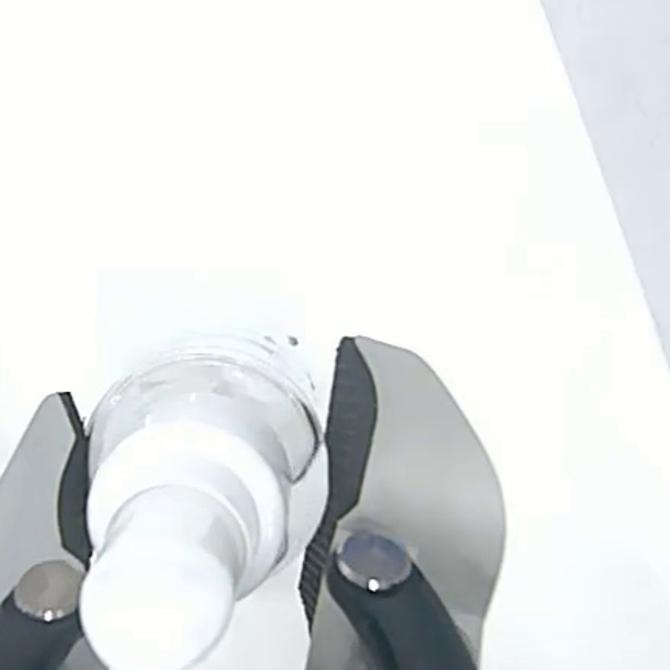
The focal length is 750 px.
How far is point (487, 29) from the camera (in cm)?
24.1
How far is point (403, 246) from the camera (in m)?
0.243
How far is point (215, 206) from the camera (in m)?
0.255
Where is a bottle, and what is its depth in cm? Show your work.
Location: (205, 443)
Edges: (88, 503), (288, 514)
Size in the image = √((288 − 88)² + (514 − 503)²) = 200 px
Physical size ≈ 2.5 cm
Distance from the camera = focal length × physical size / size in the image = 750 × 2.5 / 200 = 9.4 cm
